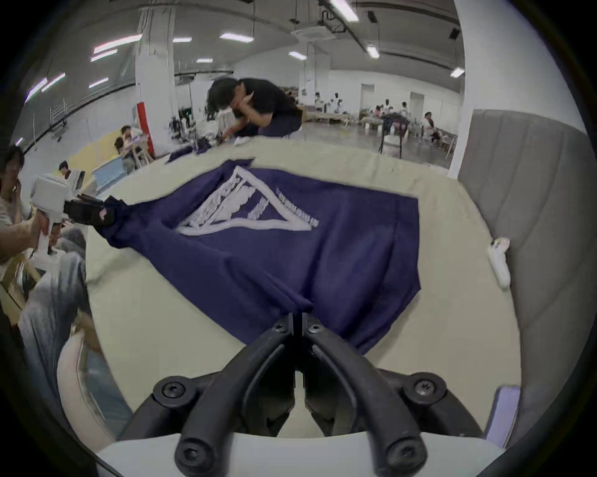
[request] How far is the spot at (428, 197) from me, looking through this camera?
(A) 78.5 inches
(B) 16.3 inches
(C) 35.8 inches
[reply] B
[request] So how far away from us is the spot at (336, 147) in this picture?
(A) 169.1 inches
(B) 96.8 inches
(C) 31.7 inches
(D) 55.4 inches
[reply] C
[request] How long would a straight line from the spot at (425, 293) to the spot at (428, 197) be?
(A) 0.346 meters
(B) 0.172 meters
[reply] A
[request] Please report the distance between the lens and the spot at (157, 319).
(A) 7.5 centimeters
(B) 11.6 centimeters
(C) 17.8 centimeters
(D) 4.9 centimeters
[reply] C
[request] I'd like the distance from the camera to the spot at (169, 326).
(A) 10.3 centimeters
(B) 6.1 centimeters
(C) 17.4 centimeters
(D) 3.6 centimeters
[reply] C
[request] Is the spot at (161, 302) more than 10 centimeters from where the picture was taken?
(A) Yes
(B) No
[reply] A
